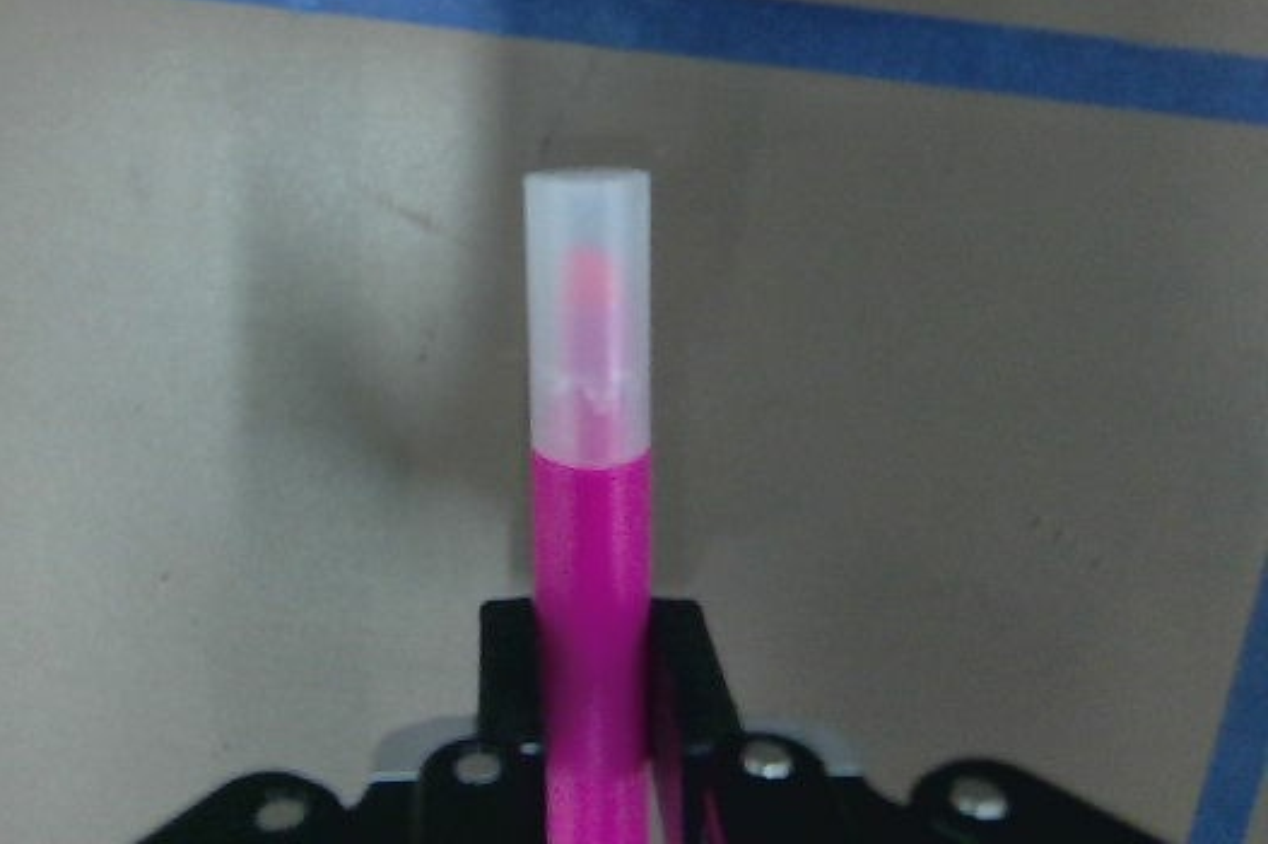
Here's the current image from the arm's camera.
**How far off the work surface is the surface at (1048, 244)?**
0 centimeters.

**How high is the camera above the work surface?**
17 centimeters.

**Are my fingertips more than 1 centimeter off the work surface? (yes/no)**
Yes.

